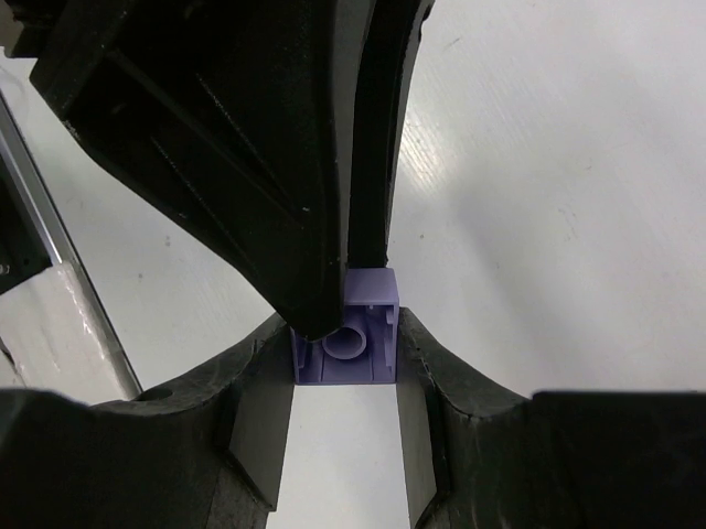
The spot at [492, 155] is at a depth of 345 millimetres.
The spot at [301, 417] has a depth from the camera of 360 millimetres.
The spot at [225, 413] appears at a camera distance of 73 millimetres.
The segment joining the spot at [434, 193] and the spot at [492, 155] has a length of 55 millimetres.
